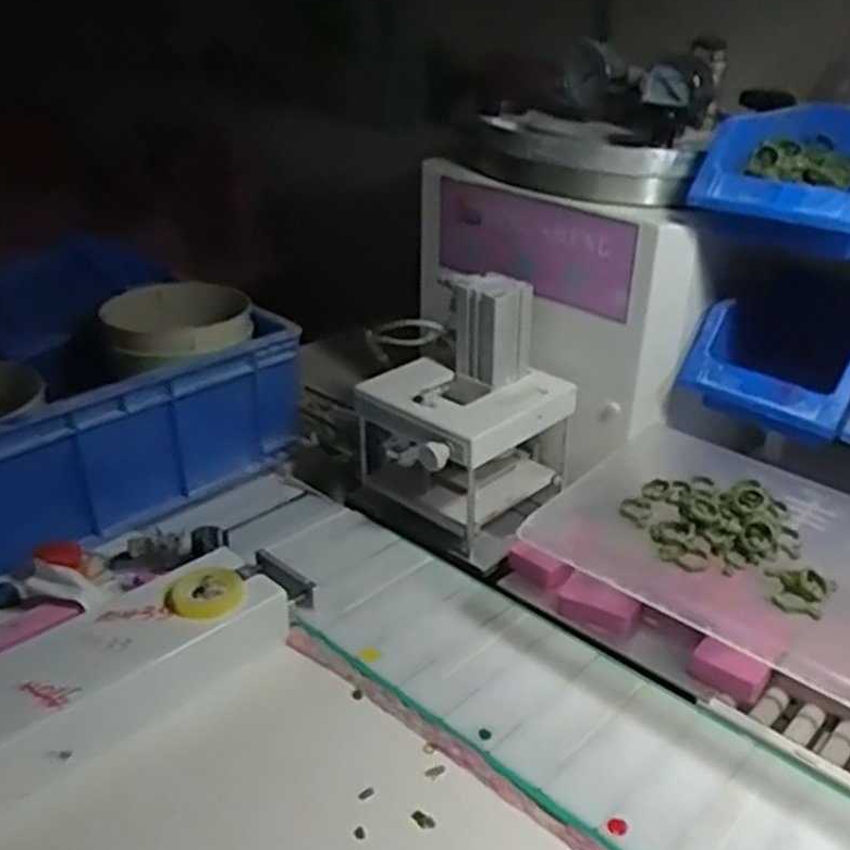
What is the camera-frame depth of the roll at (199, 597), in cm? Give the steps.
Opposite edges: (163, 597), (244, 593)
Real span across the line of sight ≈ 5.1 cm
Span in pixels = √((244 - 163)² + (597 - 593)²) = 81 px
Focal length ≈ 860 px
Distance = focal length × real span / span in pixels = 860 × 5.1 / 81 = 54.1 cm
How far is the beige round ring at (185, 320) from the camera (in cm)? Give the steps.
Opposite edges: (101, 326), (251, 309)
Real span across the line of sight ≈ 12.5 cm
Span in pixels = √((251 - 101)² + (326 - 309)²) = 151 px
Distance = focal length × real span / span in pixels = 860 × 12.5 / 151 = 71.2 cm
